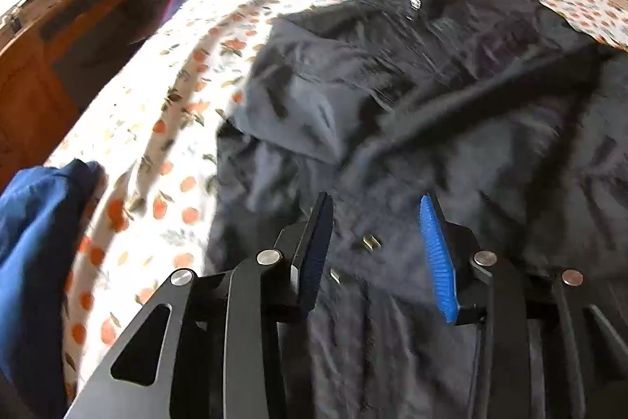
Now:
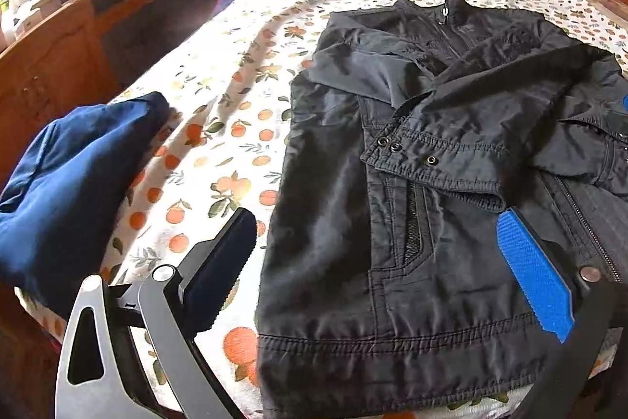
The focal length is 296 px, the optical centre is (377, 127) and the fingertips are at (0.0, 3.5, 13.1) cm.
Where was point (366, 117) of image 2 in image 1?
[306, 193]
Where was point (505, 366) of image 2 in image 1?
out of view
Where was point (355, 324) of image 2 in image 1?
out of view
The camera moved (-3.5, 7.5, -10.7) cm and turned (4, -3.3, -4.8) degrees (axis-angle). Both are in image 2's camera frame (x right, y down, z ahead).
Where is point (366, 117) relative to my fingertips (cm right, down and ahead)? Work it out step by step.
Same point in image 1: (306, 193)
Lens distortion: small
With the camera's turn undone = (306, 193) rotated by (-4, 3.3, 4.8) degrees = (317, 209)
Disparity in y = 209 − 117 = 92 px
Pixels from centre = 209 − 127 = 82 px
Depth = (focal length × move down − pixels from centre × move ahead) / disparity = (296 × 7.5 − 82 × (-10.7)) / 92 = (2220 − (-877.4)) / 92 = 3097.4 / 92 = 33.7 cm
Right of the camera = (x − centre x) × depth / focal length = (366 − 377) × 33.7 / 296 = -1.3 cm
Down from the camera = (y − centre y) × depth / focal length = (117 − 127) × 33.7 / 296 = -1.1 cm
Offset = (right, down, depth) − fingertips = (-1.3, -1.1, 33.7) − (0.0, 3.5, 13.1) = (-1.3, -4.6, 20.6) cm
Is that point where the fingertips would close? no
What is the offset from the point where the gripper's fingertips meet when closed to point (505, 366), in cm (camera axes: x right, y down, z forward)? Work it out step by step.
Same point in image 1: out of view, so can't triangulate
Depth ≈ 12.2 cm
Right of the camera ≈ 7.8 cm
Down from the camera ≈ 14.4 cm
Offset = (right, down, depth) − fingertips = (7.8, 14.4, 12.2) − (0.0, 3.5, 13.1) = (7.8, 10.9, -0.9) cm
Is that point where the fingertips would close? no
